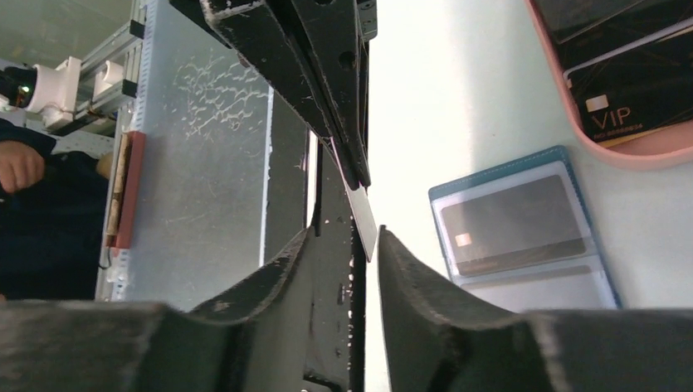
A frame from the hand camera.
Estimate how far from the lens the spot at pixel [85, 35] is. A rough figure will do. 1481 millimetres
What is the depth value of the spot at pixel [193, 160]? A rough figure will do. 519 millimetres
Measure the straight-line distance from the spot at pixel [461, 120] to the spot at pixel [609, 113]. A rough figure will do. 100 millimetres
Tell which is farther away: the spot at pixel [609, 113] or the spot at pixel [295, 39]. the spot at pixel [609, 113]
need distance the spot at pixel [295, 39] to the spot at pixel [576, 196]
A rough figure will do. 202 millimetres
